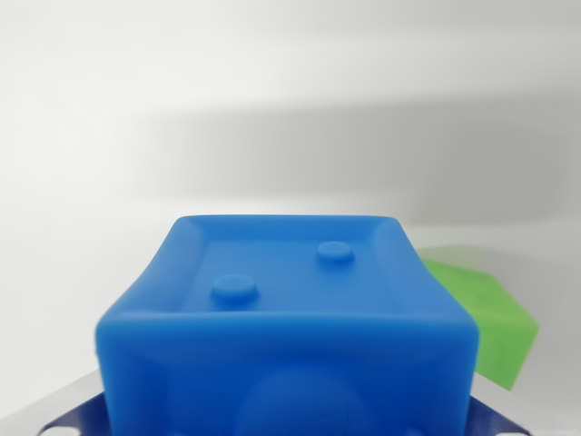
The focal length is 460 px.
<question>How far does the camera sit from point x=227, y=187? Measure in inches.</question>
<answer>~9.1 in.</answer>
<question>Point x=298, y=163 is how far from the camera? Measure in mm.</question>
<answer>~227 mm.</answer>
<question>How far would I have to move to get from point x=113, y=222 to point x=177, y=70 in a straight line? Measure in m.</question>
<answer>~0.083 m.</answer>
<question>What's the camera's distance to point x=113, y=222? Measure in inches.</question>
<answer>~9.3 in.</answer>
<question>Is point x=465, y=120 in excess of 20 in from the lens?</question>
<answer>No.</answer>
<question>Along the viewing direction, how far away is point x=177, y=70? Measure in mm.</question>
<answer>~215 mm.</answer>
